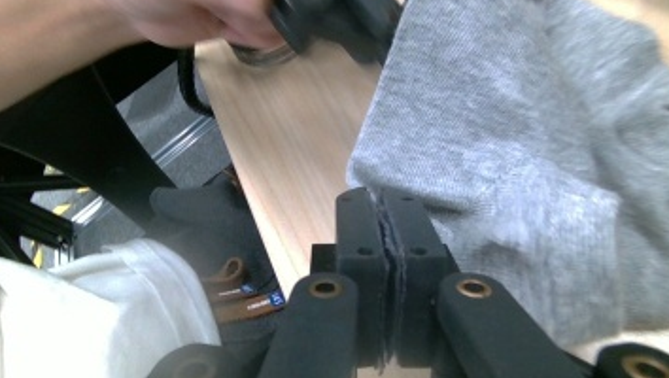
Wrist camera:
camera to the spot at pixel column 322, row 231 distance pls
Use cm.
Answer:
16.5 cm
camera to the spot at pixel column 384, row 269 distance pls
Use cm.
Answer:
7.6 cm
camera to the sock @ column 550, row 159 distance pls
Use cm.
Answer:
11.3 cm
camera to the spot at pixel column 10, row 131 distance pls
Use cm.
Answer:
35.1 cm
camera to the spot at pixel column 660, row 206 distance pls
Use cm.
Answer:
10.9 cm
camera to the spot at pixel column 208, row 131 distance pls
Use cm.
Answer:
130.9 cm
